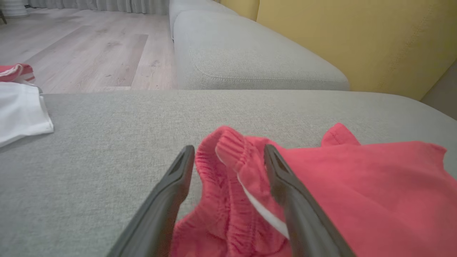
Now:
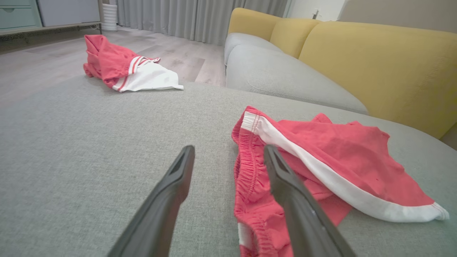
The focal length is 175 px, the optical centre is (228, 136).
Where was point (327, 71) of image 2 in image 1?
[291, 33]
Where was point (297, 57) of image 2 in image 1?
[255, 19]
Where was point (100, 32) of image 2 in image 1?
[4, 20]
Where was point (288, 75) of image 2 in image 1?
[249, 48]
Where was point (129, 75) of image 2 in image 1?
out of view
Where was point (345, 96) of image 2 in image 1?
[321, 66]
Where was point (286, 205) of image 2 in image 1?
on the gripper
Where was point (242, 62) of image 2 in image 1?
[188, 36]
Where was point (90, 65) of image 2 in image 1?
out of view
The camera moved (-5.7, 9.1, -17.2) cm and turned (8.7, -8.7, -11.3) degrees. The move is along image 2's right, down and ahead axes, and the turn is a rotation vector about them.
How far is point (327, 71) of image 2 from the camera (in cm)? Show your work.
Match in image 1: (291, 33)
Lens distortion: small
Corrected for the turn = (291, 33) rotated by (-8.7, 8.7, 11.3) degrees = (334, 76)
Parallax in x = 334 - 327 = 7 px, too small to triangulate
Depth ≈ 111.7 cm
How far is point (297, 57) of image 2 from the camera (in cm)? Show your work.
Match in image 1: (255, 19)
Lens distortion: small
Corrected for the turn = (255, 19) rotated by (-8.7, 8.7, 11.3) degrees = (299, 60)
Parallax in y = 60 - 57 = 3 px, too small to triangulate
Depth ≈ 161.3 cm
